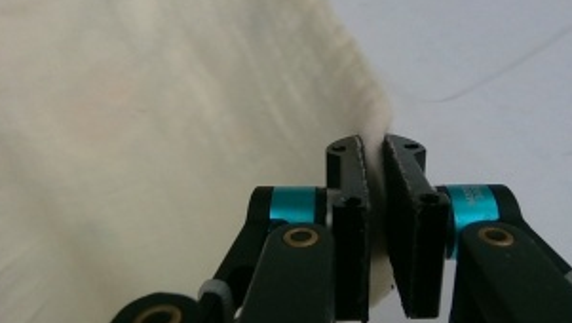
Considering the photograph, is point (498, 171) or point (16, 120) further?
point (16, 120)

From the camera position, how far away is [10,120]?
0.223 metres

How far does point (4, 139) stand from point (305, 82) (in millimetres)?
151

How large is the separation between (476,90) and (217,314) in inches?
7.56

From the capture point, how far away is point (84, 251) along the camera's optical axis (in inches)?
7.42

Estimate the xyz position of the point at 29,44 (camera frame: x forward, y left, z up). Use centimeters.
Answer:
(24.6, 14.4, 6.6)

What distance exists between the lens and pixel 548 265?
58 millimetres

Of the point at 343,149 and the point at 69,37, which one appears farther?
the point at 69,37

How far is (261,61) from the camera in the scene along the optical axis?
0.216 metres

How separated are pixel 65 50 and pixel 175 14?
6.4cm

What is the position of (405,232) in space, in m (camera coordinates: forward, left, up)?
(0.080, -0.024, -0.014)

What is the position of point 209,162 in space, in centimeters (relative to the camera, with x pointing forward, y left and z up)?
(20.2, 3.6, 0.0)

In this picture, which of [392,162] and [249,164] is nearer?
[392,162]

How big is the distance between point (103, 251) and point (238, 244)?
13.1cm

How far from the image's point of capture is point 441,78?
0.213 meters

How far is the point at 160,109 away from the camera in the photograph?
0.218m

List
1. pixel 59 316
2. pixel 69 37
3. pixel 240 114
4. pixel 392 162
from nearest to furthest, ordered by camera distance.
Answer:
pixel 392 162 < pixel 59 316 < pixel 240 114 < pixel 69 37

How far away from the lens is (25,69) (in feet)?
0.780

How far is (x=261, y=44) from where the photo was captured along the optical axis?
21.9cm

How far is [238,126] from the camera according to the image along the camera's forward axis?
0.207 meters

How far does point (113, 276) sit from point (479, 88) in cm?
19.7

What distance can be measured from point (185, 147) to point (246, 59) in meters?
0.055

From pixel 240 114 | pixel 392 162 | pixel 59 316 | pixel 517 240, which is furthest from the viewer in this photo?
pixel 240 114
